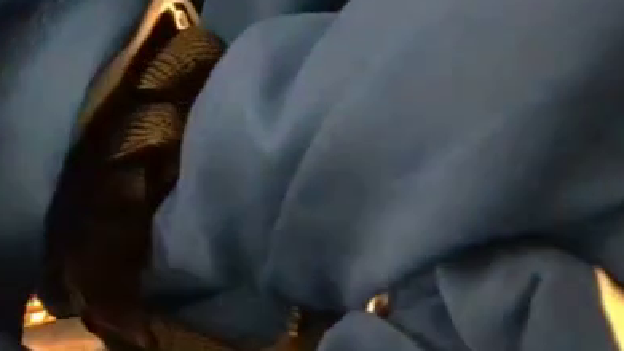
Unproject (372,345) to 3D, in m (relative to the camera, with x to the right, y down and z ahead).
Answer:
(0.009, 0.025, 0.073)

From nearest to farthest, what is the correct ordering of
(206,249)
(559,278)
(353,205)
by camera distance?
(559,278) < (353,205) < (206,249)

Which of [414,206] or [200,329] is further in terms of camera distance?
[200,329]

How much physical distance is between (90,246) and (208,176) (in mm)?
44

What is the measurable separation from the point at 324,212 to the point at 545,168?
36 millimetres

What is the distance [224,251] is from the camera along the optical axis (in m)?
0.10

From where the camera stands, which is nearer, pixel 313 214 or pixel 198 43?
pixel 313 214

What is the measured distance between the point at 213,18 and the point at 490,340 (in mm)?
94

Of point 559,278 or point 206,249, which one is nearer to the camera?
point 559,278

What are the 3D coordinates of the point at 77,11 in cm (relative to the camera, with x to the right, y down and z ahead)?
(-5.0, -3.5, 12.2)

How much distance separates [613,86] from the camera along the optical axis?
5.9cm

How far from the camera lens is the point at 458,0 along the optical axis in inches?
2.80

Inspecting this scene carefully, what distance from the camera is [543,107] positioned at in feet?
0.20

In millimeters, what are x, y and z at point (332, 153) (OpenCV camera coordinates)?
(4, -3, 82)

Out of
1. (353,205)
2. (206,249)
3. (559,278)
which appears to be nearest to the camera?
(559,278)

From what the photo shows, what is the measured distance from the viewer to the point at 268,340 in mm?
109

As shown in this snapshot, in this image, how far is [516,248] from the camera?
0.07 meters

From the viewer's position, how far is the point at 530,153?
0.06 metres

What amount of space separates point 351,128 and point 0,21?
8.4 centimetres

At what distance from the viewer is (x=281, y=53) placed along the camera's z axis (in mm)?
96

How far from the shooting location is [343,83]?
8.4cm

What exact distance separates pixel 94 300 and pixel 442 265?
8.7 centimetres
